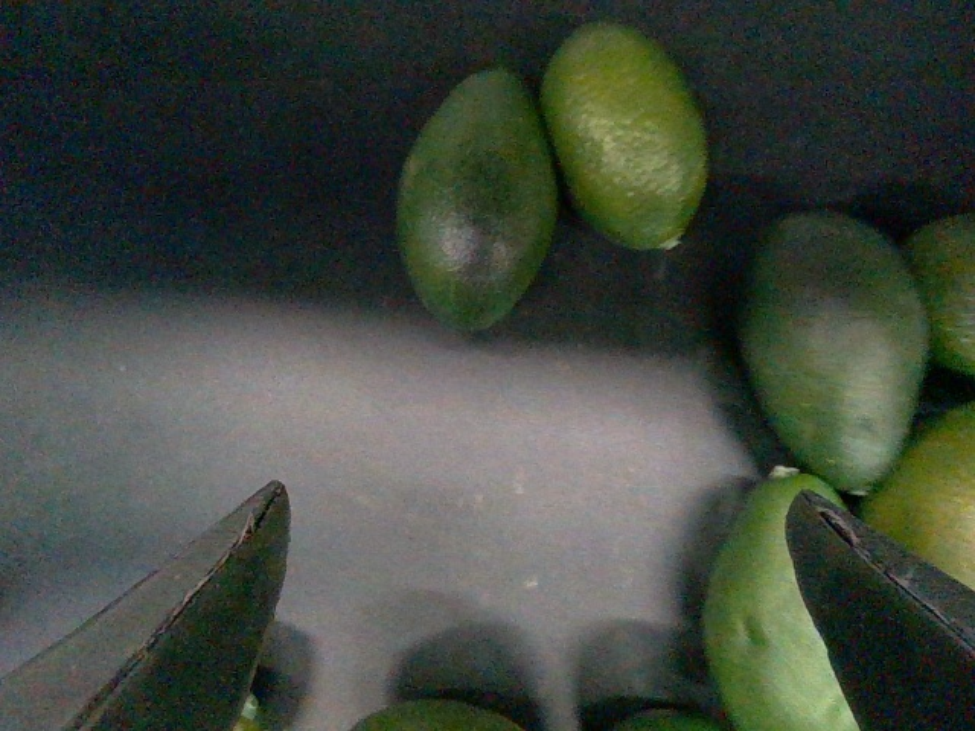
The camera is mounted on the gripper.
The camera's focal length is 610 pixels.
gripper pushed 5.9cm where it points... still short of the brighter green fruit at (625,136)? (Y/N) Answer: Y.
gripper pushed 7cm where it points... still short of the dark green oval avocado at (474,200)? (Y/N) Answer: Y.
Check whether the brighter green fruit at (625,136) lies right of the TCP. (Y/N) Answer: Y.
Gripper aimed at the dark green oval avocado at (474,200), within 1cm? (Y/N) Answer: N.
